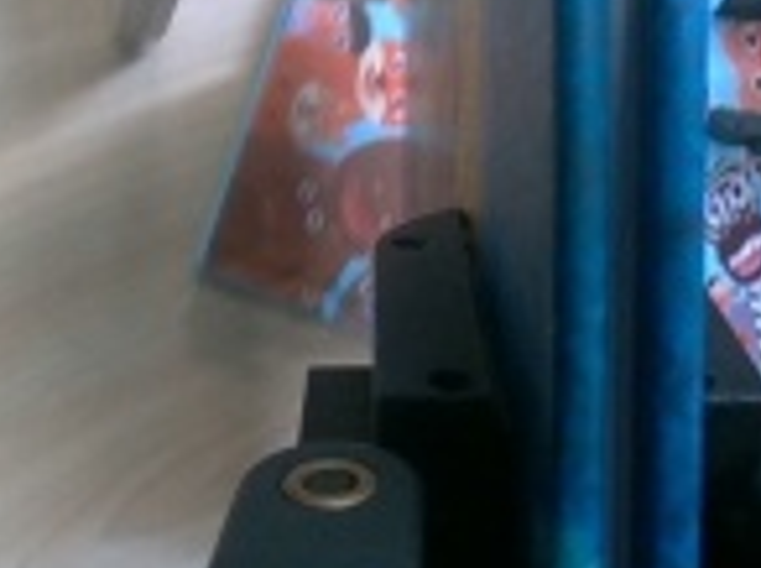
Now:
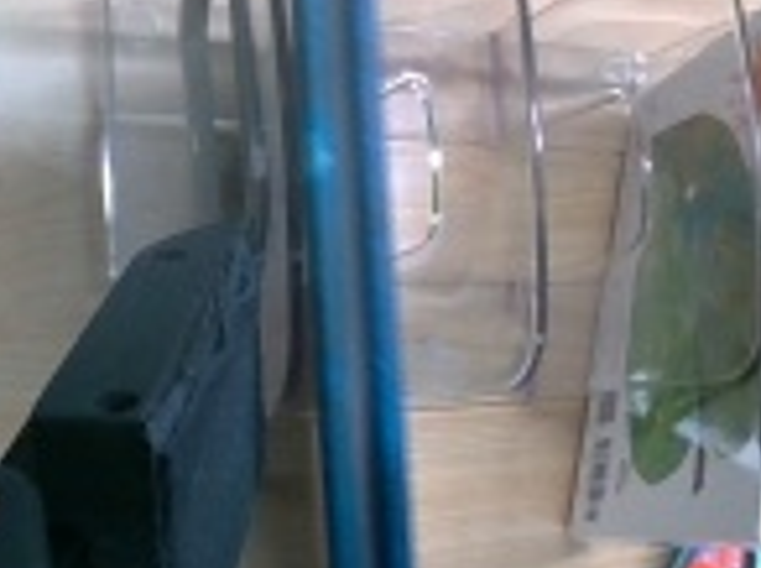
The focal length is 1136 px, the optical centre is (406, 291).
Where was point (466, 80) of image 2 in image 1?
out of view
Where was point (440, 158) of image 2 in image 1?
out of view
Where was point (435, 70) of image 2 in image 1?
out of view
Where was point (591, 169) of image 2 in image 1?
out of view
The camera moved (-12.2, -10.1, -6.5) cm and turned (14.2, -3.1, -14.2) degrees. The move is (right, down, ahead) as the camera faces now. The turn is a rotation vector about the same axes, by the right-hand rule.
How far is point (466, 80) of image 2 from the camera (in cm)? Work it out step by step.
Match in image 1: out of view, so can't triangulate
Estimated depth ≈ 44.1 cm
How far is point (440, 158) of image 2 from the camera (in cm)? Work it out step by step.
Match in image 1: out of view, so can't triangulate
Estimated depth ≈ 43.0 cm
